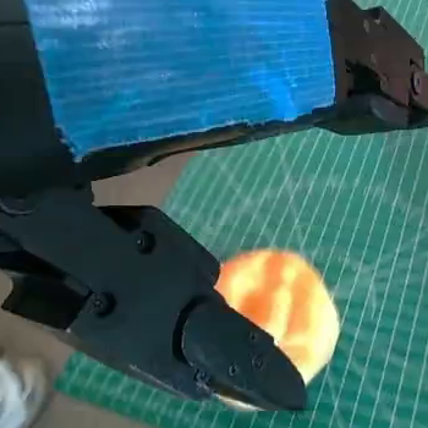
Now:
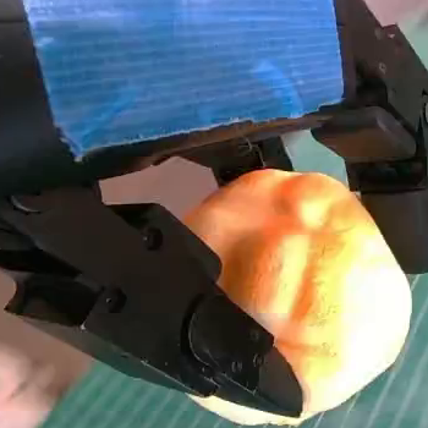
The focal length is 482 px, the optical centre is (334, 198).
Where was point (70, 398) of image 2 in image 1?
hidden
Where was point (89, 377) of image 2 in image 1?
hidden
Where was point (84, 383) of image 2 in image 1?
hidden
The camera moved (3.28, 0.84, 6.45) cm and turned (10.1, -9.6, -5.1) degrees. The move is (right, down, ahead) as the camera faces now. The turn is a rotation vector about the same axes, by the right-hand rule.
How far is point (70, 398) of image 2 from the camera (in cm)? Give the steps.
In image 1: hidden, so can't triangulate
Depth: about 23.0 cm
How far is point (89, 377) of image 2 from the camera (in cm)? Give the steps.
In image 1: hidden, so can't triangulate
Depth: about 23.7 cm
